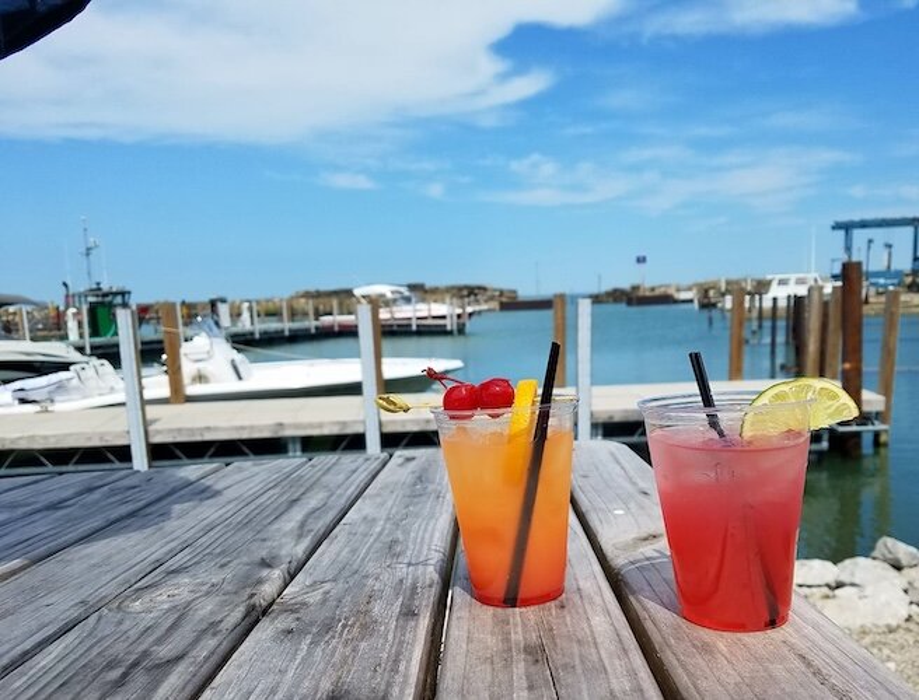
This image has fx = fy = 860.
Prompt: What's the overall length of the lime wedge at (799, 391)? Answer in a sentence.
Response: From one end to the other, the lime wedge at (799, 391) is roughly 2.1 inches.

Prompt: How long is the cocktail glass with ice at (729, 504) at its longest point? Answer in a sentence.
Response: The real-world length of the cocktail glass with ice at (729, 504) comes to approximately 4.4 inches.

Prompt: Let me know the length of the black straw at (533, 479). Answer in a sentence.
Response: Taking its longest dimension, the black straw at (533, 479) measures about 5.5 inches.

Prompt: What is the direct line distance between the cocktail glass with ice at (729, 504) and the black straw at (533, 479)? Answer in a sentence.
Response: Going straight from the cocktail glass with ice at (729, 504) to the black straw at (533, 479) covers 3.9 inches.

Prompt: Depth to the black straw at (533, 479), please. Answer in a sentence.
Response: From the viewpoint of this photo, the black straw at (533, 479) is 17.6 inches away.

